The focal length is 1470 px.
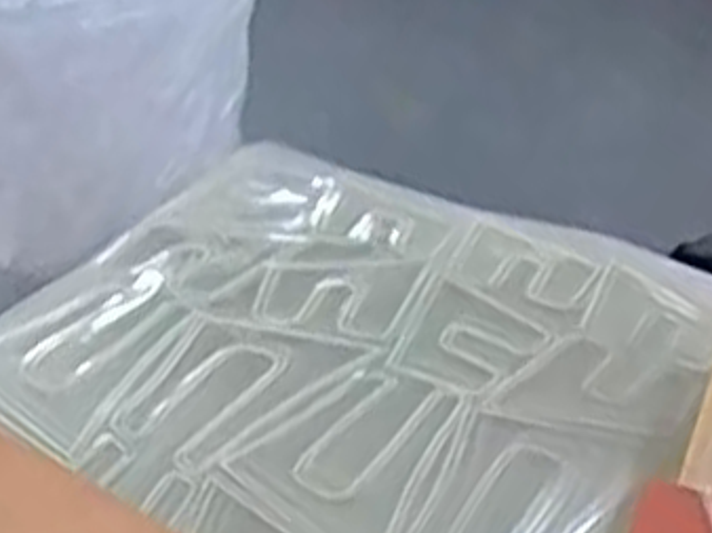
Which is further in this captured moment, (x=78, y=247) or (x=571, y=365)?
(x=78, y=247)

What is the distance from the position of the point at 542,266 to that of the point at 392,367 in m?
0.182

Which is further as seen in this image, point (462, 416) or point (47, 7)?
point (47, 7)

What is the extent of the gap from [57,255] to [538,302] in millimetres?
498

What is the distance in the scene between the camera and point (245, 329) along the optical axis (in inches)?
37.92

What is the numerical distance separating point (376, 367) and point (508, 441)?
0.101m

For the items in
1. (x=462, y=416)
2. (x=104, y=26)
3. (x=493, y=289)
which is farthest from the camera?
(x=104, y=26)

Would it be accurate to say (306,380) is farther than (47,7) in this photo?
No

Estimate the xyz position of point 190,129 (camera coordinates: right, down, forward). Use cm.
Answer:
(-14.7, -12.2, 131.6)

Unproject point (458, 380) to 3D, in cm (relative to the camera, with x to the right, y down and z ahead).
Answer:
(6.4, 7.2, 92.3)

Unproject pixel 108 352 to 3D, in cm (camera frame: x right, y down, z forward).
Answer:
(-15.9, 5.5, 95.4)

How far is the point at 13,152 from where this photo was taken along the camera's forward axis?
132.7 cm

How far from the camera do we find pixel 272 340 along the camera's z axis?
96.1 centimetres

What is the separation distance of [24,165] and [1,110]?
5.5 centimetres

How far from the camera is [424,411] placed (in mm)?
896

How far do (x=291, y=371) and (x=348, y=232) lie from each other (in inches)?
7.47

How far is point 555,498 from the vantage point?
824mm

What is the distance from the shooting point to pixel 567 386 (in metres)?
0.921

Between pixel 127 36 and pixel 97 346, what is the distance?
425mm

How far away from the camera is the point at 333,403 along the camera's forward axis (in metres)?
0.907

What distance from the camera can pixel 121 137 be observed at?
4.293 ft

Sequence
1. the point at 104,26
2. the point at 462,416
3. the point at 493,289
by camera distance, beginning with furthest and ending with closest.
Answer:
1. the point at 104,26
2. the point at 493,289
3. the point at 462,416

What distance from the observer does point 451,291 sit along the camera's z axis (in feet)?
3.311
